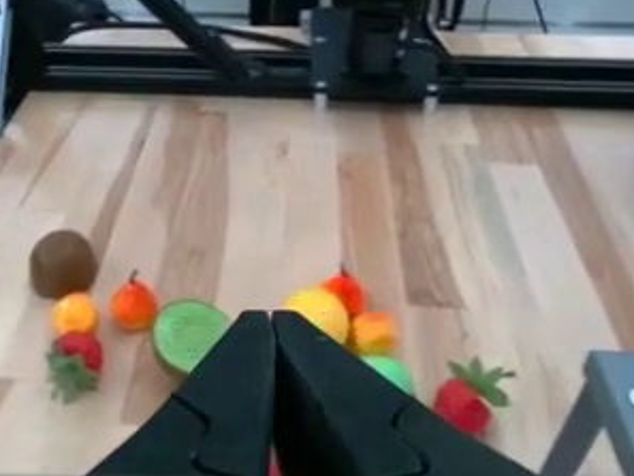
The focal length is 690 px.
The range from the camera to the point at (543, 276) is 0.531 meters.
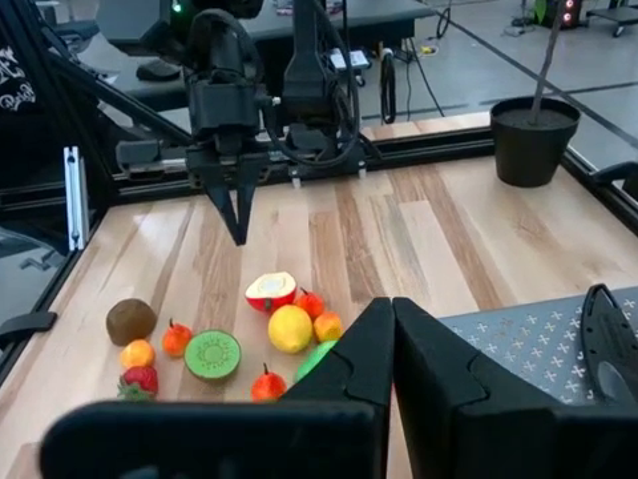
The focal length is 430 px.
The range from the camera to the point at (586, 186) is 0.596 meters.
